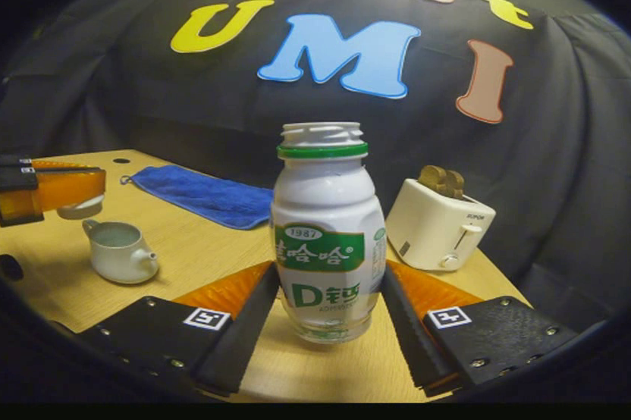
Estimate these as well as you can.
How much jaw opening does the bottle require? 0.054m
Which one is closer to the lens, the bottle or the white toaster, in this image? the bottle
